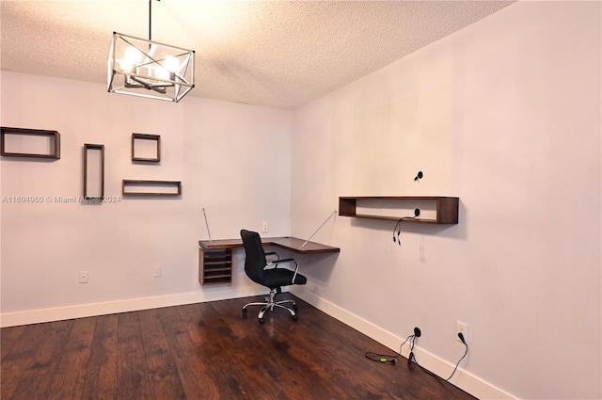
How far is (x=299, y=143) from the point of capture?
4547 millimetres

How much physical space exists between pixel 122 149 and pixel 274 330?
2560 mm

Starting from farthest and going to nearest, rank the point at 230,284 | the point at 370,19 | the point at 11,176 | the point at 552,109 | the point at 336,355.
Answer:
the point at 230,284, the point at 11,176, the point at 336,355, the point at 370,19, the point at 552,109

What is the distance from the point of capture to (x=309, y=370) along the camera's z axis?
2543 millimetres

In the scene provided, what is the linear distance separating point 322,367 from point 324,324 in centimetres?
90

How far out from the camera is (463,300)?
2.35 m

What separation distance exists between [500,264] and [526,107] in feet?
3.14

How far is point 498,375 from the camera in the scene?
212 cm

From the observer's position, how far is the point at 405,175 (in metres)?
2.84

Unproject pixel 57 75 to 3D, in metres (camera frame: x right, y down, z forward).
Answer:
(-2.47, -1.26, 3.45)

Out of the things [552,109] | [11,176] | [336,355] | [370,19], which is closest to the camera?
[552,109]

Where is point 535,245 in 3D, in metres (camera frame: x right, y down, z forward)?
(1.35, 0.26, 1.94)

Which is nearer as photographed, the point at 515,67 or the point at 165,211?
the point at 515,67

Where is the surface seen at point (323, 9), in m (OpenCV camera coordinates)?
(0.14, -1.22, 2.18)

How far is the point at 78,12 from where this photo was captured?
7.30 ft

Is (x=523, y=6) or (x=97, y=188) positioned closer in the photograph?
(x=523, y=6)

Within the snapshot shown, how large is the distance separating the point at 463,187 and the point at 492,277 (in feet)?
2.03

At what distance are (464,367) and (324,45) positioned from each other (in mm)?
2567

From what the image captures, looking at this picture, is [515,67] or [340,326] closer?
[515,67]

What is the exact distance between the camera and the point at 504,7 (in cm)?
212

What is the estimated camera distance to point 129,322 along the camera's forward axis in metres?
3.46

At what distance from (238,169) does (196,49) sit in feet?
6.02

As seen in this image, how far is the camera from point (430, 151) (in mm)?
2619
